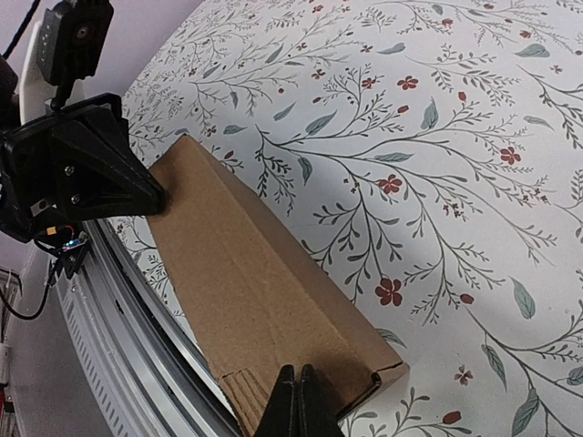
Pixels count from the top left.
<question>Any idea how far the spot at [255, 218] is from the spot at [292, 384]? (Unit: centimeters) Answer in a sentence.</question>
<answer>A straight line from the spot at [255, 218] to the spot at [292, 384] would be 8.4cm long.</answer>
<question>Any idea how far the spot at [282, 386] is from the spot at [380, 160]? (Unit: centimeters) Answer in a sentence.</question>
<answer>A straight line from the spot at [282, 386] to the spot at [380, 160] would be 17.9cm long.</answer>
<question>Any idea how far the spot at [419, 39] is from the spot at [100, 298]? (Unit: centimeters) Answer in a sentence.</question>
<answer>A straight line from the spot at [419, 39] to the spot at [100, 298] would be 45.5cm long.</answer>
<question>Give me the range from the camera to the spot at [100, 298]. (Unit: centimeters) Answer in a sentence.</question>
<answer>The camera is separated from the spot at [100, 298] by 32.7cm.</answer>
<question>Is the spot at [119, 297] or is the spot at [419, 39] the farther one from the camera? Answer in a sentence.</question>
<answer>Comparing how far the spot at [119, 297] and the spot at [419, 39] are from the camera, the farther is the spot at [119, 297].</answer>
